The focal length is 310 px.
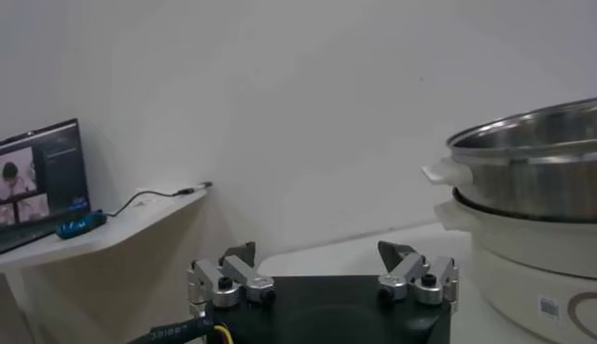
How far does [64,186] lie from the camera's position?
79.0 cm

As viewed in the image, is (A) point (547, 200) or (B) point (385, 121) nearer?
(A) point (547, 200)

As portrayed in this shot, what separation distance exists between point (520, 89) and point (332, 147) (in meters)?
0.411

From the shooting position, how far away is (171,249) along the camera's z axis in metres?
0.832

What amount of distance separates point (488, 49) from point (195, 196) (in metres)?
0.715

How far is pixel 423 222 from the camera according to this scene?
72.0 cm

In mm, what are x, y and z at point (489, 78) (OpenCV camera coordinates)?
(395, -203, 639)

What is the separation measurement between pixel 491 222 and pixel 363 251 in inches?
14.05

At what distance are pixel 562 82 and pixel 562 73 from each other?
0.060ft

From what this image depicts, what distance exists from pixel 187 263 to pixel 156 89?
46.0 cm

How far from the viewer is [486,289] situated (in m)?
0.389

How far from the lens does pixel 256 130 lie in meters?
0.739

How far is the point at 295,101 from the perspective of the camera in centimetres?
71.3

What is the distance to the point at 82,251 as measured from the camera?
0.474 meters

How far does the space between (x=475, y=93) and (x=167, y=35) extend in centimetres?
71.6

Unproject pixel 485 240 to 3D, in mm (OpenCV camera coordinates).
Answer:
(218, 78, 360)

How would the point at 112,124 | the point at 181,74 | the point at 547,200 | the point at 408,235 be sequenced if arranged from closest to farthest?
the point at 547,200, the point at 408,235, the point at 181,74, the point at 112,124

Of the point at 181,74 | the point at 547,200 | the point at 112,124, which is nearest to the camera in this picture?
the point at 547,200

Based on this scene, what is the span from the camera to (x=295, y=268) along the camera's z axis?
0.665m

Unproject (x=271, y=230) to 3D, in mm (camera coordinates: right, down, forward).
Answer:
(-75, 141, 781)

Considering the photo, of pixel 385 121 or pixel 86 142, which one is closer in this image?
pixel 385 121

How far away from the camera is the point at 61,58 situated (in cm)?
78.4

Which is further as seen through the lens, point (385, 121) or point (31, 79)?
point (31, 79)
